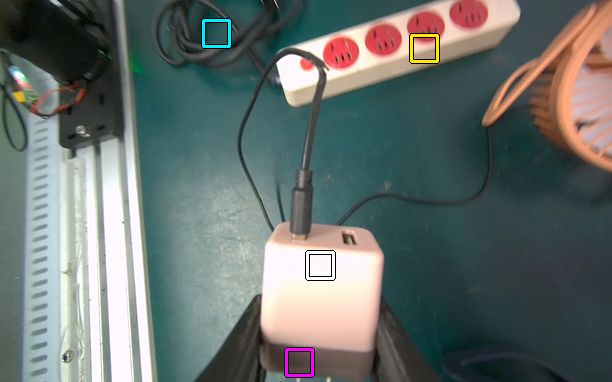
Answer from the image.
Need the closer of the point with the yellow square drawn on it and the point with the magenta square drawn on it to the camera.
the point with the magenta square drawn on it
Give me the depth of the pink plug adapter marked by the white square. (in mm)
around 71 mm
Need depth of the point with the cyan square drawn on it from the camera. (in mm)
around 277 mm
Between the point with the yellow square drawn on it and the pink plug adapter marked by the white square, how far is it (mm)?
around 239 mm
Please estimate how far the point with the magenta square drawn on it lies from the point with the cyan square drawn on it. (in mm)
around 337 mm
